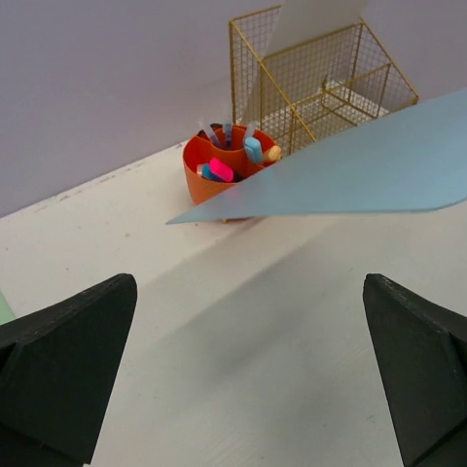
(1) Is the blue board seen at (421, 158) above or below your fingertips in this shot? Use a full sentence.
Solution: In the shot, the blue board seen at (421, 158) is above the fingertips.
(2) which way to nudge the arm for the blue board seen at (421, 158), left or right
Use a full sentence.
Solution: Measured against the claw, the blue board seen at (421, 158) lies right.
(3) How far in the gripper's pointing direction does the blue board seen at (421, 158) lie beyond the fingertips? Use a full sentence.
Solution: The forward distance from the fingertips along the tool axis to the blue board seen at (421, 158) is 0.064 m.
